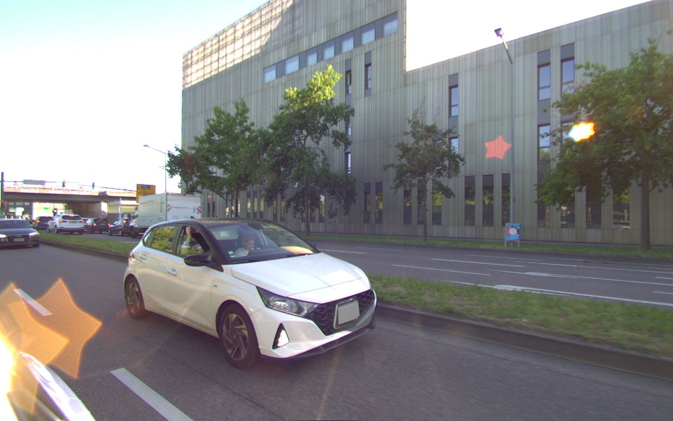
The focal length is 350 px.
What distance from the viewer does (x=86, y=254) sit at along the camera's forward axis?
46.3 ft

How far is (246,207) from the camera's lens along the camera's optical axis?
44.4m

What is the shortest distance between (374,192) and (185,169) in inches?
917

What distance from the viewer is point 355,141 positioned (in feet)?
109

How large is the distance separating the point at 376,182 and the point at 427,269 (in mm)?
22408

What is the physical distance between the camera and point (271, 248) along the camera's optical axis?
211 inches

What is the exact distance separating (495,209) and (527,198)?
2157 mm

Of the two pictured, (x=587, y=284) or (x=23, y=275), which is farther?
(x=23, y=275)

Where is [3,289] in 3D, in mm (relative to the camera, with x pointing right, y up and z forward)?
(-6810, -1629, 7271)

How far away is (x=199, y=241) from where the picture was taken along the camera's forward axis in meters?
5.74

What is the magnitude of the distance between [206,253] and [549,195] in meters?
16.5

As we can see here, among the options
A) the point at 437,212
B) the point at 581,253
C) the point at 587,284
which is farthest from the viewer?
the point at 437,212

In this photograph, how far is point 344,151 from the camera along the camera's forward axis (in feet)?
94.6

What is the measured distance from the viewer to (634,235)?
20.0 meters

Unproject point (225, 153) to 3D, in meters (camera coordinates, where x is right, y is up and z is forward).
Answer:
(-10.26, 5.31, 34.07)

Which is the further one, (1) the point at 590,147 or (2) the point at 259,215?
(2) the point at 259,215

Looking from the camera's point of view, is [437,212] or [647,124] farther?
[437,212]

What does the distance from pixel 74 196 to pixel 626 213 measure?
9213cm

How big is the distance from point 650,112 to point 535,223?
1158cm

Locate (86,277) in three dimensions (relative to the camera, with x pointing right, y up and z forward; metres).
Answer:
(-6.04, -1.63, 8.63)

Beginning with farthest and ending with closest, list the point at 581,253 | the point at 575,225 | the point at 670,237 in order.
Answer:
the point at 575,225
the point at 670,237
the point at 581,253

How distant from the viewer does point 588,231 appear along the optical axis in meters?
21.4

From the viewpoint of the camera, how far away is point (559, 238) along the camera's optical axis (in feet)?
73.5
